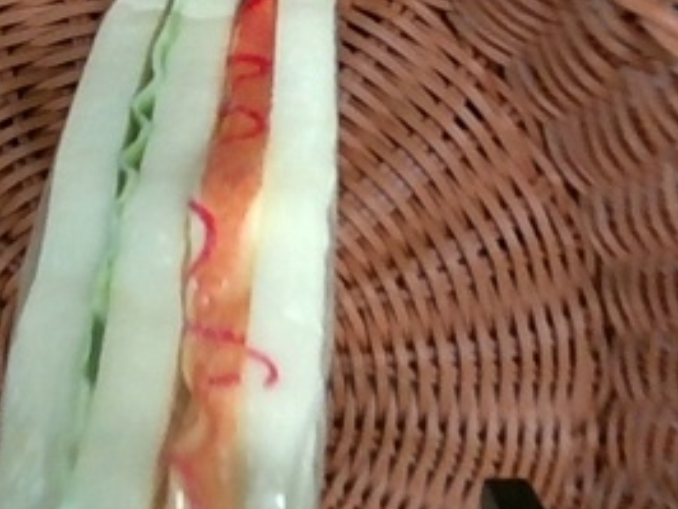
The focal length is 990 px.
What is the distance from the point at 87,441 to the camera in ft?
0.48

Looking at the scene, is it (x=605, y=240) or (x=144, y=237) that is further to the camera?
(x=605, y=240)

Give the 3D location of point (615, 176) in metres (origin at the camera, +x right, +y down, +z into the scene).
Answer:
(0.061, -0.017, 0.219)

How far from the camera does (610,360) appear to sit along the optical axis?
241mm

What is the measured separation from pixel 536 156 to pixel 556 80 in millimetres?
23

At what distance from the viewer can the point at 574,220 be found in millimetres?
235

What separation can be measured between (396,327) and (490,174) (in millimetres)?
43

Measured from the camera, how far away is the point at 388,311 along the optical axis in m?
0.24

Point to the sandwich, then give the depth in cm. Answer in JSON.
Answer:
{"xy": [187, 299], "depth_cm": 15.4}

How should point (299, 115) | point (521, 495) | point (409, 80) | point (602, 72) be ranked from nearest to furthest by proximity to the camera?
point (521, 495)
point (299, 115)
point (602, 72)
point (409, 80)

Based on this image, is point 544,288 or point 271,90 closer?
point 271,90

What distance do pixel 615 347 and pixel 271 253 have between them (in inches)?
4.48

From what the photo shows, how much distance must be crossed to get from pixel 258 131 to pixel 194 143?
0.037 ft

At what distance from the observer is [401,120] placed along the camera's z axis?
0.23 metres

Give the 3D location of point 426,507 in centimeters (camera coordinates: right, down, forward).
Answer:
(2.2, 6.3, 25.1)

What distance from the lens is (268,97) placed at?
175 mm

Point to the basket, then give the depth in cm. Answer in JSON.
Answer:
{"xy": [521, 64], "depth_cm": 22.0}

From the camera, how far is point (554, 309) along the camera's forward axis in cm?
23.9

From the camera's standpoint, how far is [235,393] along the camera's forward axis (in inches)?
5.87
